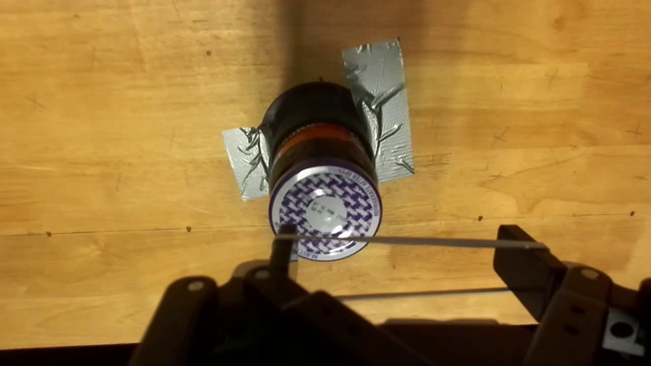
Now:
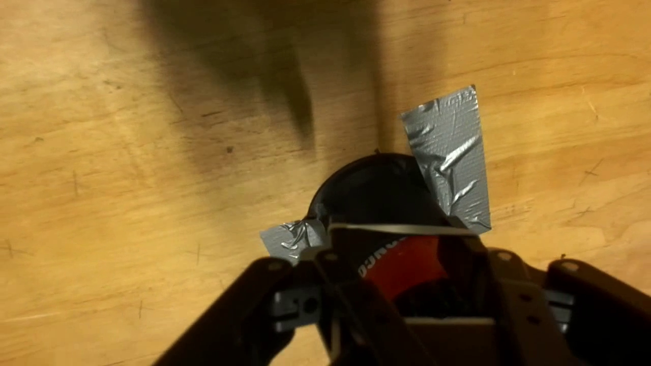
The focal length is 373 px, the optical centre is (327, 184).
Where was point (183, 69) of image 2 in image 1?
out of view
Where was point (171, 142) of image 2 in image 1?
[167, 38]
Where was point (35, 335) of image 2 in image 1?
[34, 186]
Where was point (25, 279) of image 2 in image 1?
[39, 131]
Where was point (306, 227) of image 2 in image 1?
[259, 135]
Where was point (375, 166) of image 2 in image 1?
[317, 89]
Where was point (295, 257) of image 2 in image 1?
[247, 162]
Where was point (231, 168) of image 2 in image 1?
[208, 68]
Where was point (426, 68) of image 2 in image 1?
[362, 16]
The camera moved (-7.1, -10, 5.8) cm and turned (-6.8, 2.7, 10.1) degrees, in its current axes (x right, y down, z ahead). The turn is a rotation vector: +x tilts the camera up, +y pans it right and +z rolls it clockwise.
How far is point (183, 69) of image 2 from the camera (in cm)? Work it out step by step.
Match in image 1: out of view, so can't triangulate
Depth ≈ 19.8 cm
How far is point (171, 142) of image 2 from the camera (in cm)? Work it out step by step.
Match in image 1: (167, 38)
Lens distortion: small
Without the rotation = (167, 38) rotated by (6.8, -2.7, -10.1) degrees = (108, 15)
Disparity in y = 15 - 142 = -127 px
Pixels from centre = 15 - 184 = -169 px
Depth = (focal length * move down - pixels from centre * move ahead) / disparity = (373 * (-10) - (-169) * 5.8) / (-127) = (-3730 - (-980.2)) / (-127) = -2749.8 / (-127) = 21.7 cm
